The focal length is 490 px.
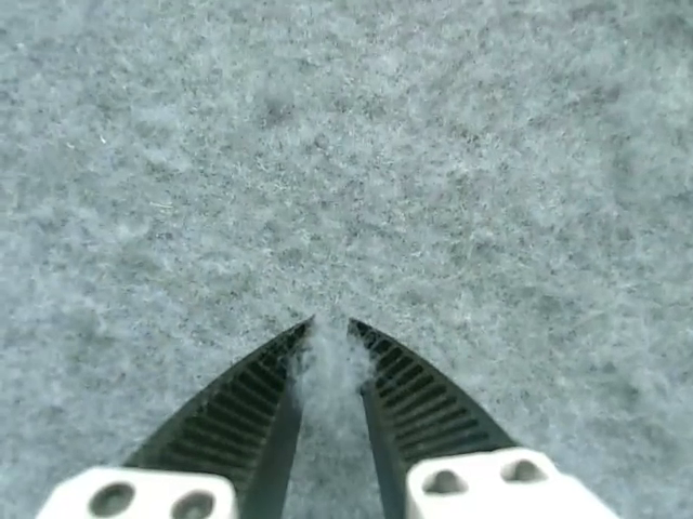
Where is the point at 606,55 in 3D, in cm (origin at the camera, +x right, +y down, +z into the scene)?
(7.7, -6.0, 14.6)

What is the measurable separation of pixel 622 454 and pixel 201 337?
0.122 metres

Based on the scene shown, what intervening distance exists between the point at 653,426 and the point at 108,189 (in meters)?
0.170

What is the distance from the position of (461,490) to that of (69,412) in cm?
11.5

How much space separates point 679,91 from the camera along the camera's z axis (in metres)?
0.144

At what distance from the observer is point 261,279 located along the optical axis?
5.58 inches

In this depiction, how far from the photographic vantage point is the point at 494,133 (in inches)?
5.68

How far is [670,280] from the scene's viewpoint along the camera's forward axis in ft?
0.457

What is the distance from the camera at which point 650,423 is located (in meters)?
0.136

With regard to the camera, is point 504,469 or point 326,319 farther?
point 326,319

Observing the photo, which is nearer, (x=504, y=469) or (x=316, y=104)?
(x=504, y=469)

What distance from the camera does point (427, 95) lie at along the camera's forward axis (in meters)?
0.146

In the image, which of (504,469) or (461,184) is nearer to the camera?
(504,469)

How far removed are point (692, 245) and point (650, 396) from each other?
45 mm

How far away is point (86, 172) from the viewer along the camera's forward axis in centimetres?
14.6

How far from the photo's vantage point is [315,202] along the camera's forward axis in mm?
144

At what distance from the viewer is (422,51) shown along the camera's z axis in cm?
14.7

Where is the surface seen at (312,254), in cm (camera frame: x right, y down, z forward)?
(-1.0, -0.1, 14.2)

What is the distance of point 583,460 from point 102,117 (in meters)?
0.170

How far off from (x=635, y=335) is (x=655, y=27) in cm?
9.2

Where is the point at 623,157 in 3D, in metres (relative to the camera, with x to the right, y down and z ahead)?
(0.080, -0.030, 0.143)
